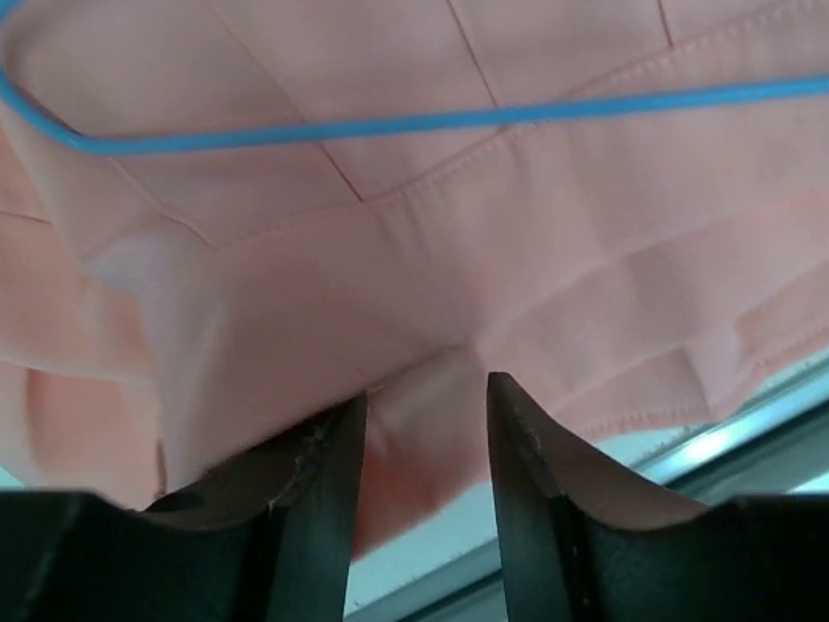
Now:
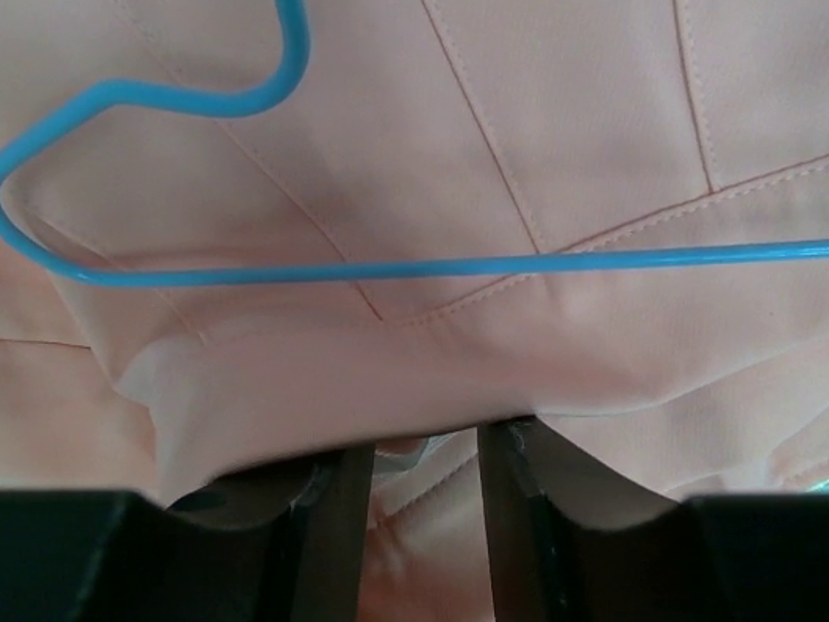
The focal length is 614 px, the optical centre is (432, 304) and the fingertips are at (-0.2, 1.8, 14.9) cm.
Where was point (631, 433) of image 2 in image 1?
[596, 302]
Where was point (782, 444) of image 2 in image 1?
[748, 316]
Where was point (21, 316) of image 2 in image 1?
[5, 181]
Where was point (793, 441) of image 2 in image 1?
[760, 316]
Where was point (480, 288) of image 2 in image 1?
[450, 159]
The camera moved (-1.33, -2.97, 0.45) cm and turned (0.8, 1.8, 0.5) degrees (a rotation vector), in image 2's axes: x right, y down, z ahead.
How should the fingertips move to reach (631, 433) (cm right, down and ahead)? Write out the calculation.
Same point in image 1: (596, 302)
Lens distortion: small
Without the rotation = (596, 302) rotated by (-0.8, -1.8, -0.5) degrees = (576, 309)
Disparity in y = 309 − 433 = -124 px
Pixels from centre = 309 − 304 = 5 px
Depth = (focal length × move down − pixels from centre × move ahead) ÷ disparity = (614 × (-2.97) − 5 × 0.45) ÷ (-124) = (-1823.58 − 2.25) ÷ (-124) = -1825.83 ÷ (-124) = 14.7 cm
Right of the camera = (x − centre x) × depth ÷ focal length = (631 − 432) × 14.7 ÷ 614 = 4.8 cm
Down from the camera = (y − centre y) × depth ÷ focal length = (433 − 304) × 14.7 ÷ 614 = 3.1 cm
Offset = (right, down, depth) − fingertips = (4.8, 3.1, 14.7) − (-0.2, 1.8, 14.9) = (5.0, 1.3, -0.2) cm
Is that point where the fingertips would close? maybe
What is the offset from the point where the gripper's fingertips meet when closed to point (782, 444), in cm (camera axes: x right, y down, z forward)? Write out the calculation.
Same point in image 1: (748, 316)
Lens distortion: small
Without the rotation = (748, 316) rotated by (-0.8, -1.8, -0.5) degrees = (724, 322)
Disparity in y = 322 − 444 = -122 px
Pixels from centre = 322 − 304 = 18 px
Depth = (focal length × move down − pixels from centre × move ahead) ÷ disparity = (614 × (-2.97) − 18 × 0.45) ÷ (-122) = (-1823.58 − 8.1) ÷ (-122) = -1831.68 ÷ (-122) = 15.0 cm
Right of the camera ≈ 8.7 cm
Down from the camera ≈ 3.5 cm
Offset = (right, down, depth) − fingertips = (8.7, 3.5, 15.0) − (-0.2, 1.8, 14.9) = (8.9, 1.7, 0.1) cm
Is that point where the fingertips would close? no
